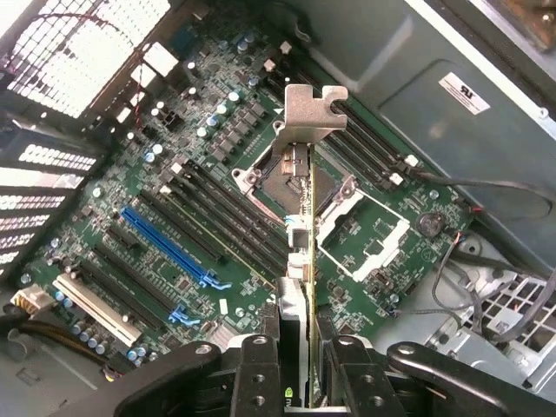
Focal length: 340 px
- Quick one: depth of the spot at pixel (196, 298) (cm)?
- Roughly 30.7 cm.
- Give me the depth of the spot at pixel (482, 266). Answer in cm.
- Depth: 33.3 cm.
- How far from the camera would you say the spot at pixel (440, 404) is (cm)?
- That's 9.1 cm.
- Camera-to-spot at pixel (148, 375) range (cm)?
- Estimated at 8.6 cm.
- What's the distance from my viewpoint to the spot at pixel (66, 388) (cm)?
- I'd say 26.2 cm.
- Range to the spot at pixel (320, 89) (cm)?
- 30.0 cm from the camera.
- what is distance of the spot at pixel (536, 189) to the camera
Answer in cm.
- The camera is 21.6 cm from the spot at pixel (536, 189).
